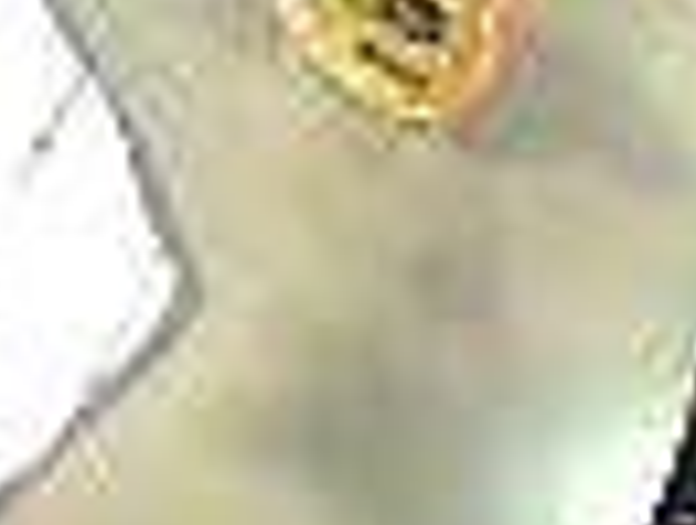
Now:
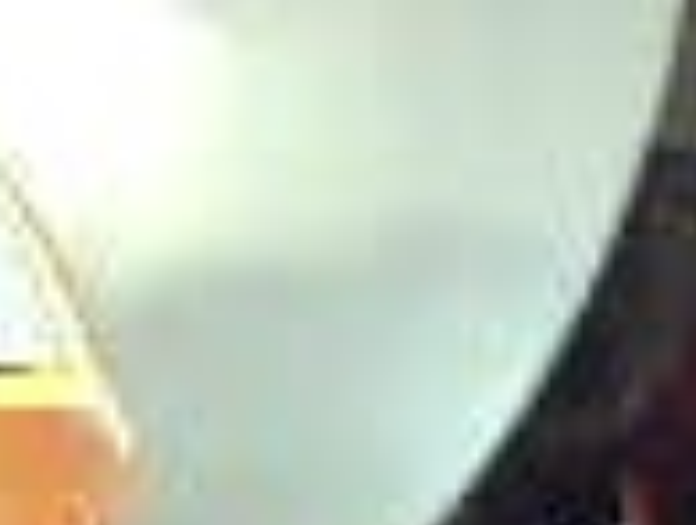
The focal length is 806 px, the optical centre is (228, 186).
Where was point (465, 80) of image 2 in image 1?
[591, 77]
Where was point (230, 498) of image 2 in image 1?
[531, 455]
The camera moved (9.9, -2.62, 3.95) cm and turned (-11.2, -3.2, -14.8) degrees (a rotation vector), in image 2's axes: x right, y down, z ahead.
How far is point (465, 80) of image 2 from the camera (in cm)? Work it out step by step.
Same point in image 1: (591, 77)
Lens distortion: too large to triangulate
Depth ≈ 24.1 cm
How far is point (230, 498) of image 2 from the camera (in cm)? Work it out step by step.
Same point in image 1: (531, 455)
Lens distortion: too large to triangulate
Depth ≈ 23.4 cm
